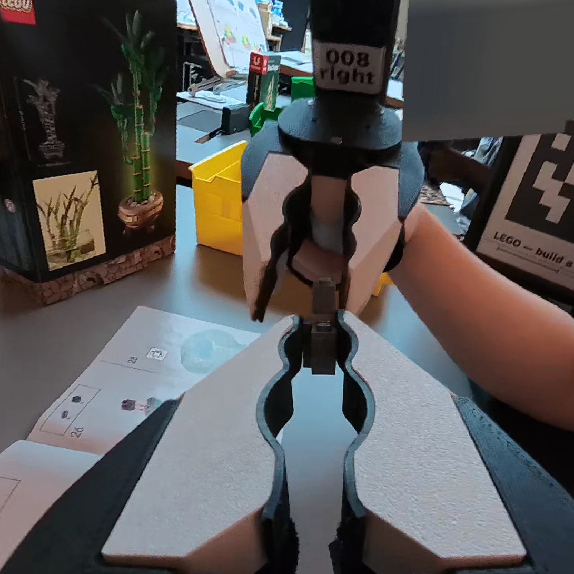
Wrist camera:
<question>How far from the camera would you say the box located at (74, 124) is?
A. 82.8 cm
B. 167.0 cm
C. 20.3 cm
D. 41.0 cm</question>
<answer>D. 41.0 cm</answer>
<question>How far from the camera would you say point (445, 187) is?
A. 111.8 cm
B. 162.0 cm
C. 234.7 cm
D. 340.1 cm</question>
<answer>A. 111.8 cm</answer>
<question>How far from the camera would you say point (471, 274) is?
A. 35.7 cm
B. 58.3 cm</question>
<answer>A. 35.7 cm</answer>
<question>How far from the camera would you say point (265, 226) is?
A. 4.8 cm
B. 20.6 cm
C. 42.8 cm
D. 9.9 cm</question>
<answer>B. 20.6 cm</answer>
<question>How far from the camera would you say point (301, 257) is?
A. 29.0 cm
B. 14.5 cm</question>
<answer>A. 29.0 cm</answer>
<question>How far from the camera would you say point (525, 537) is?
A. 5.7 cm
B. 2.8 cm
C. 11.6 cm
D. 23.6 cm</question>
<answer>A. 5.7 cm</answer>
